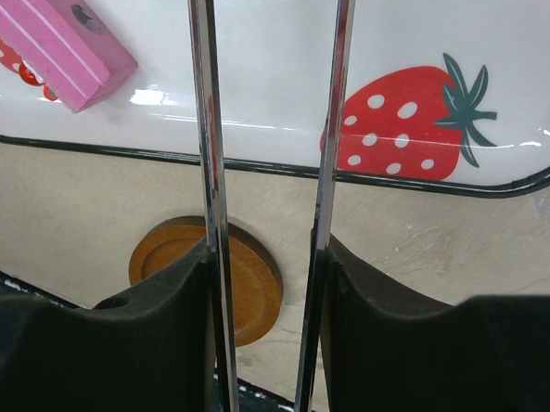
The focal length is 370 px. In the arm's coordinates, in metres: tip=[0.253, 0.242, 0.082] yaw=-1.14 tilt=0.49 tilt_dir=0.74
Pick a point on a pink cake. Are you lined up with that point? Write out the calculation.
Pink cake: at (29, 6)
Going straight down, the gripper lands at: (285, 182)
Error right in the picture ~ -0.115 m
Error up in the picture ~ 0.087 m
Picture right, in the arm's axes = (cos(yaw), sin(yaw)) = (cos(-1.14), sin(-1.14)) = (0.418, -0.909)
Picture up, in the arm's axes = (-sin(yaw), cos(yaw)) = (0.909, 0.418)
Move = error right * picture right + error up * picture up = -0.115 * (0.418, -0.909) + 0.087 * (0.909, 0.418) = (0.031, 0.141) m
New position = tip + move = (0.253, 0.242) + (0.031, 0.141) = (0.284, 0.383) m
Distance to move = sqrt(0.031**2 + 0.141**2) = 0.144 m
Lined up (within 0.02 m)? 0.144 >= 0.02, so no
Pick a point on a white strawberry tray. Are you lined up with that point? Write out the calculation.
White strawberry tray: at (454, 105)
Going straight down, the gripper lands at: (285, 182)
Error right in the picture ~ 0.082 m
Error up in the picture ~ 0.042 m
Picture right, in the arm's axes = (cos(yaw), sin(yaw)) = (cos(-1.14), sin(-1.14)) = (0.418, -0.909)
Picture up, in the arm's axes = (-sin(yaw), cos(yaw)) = (0.909, 0.418)
Move = error right * picture right + error up * picture up = 0.082 * (0.418, -0.909) + 0.042 * (0.909, 0.418) = (0.072, -0.057) m
New position = tip + move = (0.253, 0.242) + (0.072, -0.057) = (0.325, 0.185) m
Distance to move = sqrt(0.072**2 + (-0.057)**2) = 0.092 m
Lined up (within 0.02 m)? 0.092 >= 0.02, so no
